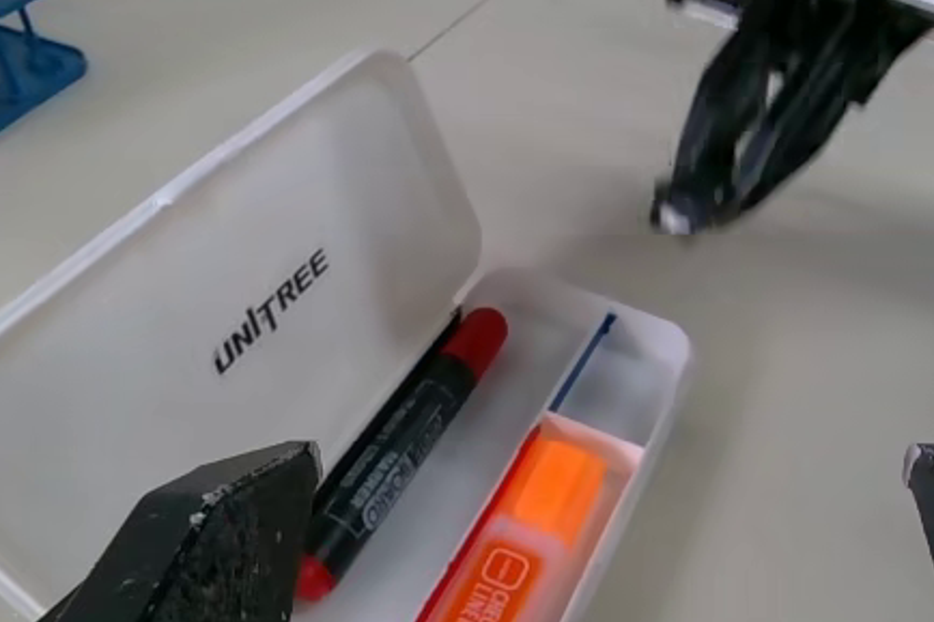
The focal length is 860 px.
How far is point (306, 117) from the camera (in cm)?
25.0
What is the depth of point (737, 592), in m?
0.267
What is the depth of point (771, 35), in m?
0.248
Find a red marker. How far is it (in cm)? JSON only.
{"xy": [373, 483], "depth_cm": 25.4}
